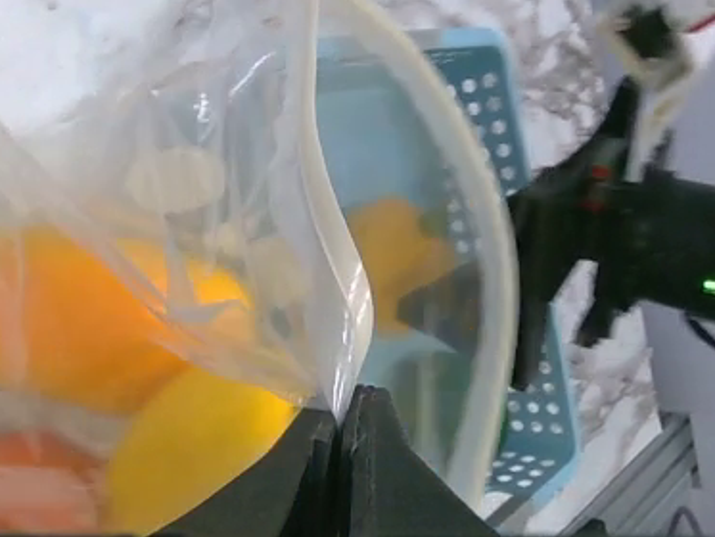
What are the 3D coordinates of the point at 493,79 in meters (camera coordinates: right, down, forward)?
(0.084, -0.115, 0.465)

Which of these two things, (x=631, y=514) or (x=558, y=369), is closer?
(x=558, y=369)

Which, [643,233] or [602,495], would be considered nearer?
[643,233]

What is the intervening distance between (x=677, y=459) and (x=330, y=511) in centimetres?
81.2

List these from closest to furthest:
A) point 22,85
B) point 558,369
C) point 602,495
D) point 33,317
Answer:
point 33,317 → point 22,85 → point 558,369 → point 602,495

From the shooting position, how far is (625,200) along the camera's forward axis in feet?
1.014

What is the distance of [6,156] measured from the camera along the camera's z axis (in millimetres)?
326

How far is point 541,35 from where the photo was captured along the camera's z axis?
0.654 metres

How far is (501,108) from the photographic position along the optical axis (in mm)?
468

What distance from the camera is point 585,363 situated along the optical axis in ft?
2.219

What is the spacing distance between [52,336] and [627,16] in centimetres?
24.6

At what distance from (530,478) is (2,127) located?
367 mm

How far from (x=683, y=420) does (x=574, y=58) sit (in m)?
0.409

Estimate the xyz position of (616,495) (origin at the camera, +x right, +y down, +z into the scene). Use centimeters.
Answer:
(24.9, 21.9, 70.4)

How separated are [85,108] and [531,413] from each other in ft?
1.132

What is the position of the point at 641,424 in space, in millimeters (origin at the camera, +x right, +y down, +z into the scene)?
(289, 159, 746)

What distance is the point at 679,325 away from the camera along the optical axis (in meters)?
0.782

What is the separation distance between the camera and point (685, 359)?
78.8 centimetres

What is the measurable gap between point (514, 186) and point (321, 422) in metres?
0.382

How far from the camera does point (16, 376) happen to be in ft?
0.952

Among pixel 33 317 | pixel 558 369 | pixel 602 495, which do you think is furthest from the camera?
pixel 602 495

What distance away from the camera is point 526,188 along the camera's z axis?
0.956 feet
